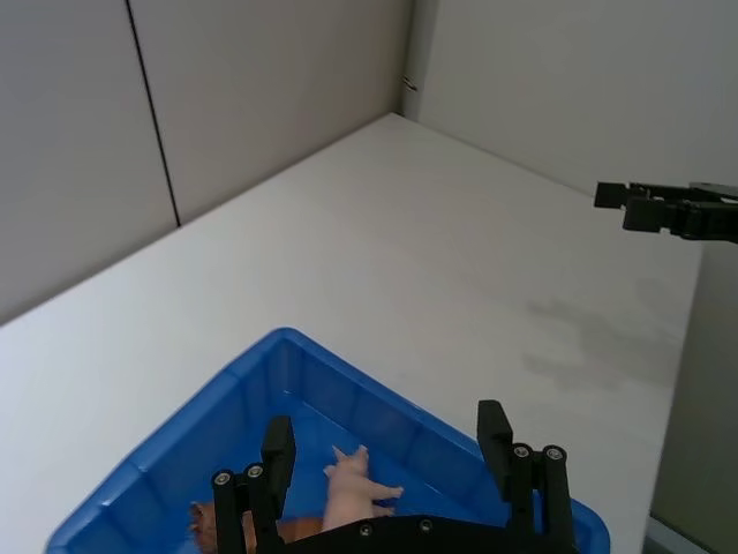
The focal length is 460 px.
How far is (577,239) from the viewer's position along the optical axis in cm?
61.4

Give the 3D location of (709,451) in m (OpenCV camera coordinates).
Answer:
(0.644, 0.325, 0.846)

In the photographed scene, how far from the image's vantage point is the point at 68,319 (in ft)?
1.20

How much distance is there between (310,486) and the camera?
1.085 ft

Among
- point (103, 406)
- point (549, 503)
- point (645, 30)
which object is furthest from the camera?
point (645, 30)

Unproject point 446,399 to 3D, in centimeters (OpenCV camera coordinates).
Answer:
(7.0, 10.7, 40.1)

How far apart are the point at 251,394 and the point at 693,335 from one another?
29.72 inches

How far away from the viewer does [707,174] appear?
64.9 cm

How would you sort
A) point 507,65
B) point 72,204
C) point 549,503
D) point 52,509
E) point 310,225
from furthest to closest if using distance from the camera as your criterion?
point 507,65
point 310,225
point 72,204
point 52,509
point 549,503

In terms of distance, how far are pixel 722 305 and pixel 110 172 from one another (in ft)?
2.78

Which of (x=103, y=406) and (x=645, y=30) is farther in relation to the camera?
(x=645, y=30)

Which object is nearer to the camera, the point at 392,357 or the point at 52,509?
the point at 52,509

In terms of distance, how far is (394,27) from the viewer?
2.282ft

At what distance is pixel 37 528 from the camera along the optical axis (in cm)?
27.3

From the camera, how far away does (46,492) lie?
0.29 meters

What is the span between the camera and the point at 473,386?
0.42m

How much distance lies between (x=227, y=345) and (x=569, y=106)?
0.61 metres

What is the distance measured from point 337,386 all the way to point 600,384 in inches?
11.33

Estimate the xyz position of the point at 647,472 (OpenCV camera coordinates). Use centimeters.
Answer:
(25.5, 17.7, 41.0)

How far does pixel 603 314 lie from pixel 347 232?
0.32 metres

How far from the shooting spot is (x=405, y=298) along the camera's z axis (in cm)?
46.1

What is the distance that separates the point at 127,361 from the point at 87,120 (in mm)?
202

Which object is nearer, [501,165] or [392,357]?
[392,357]
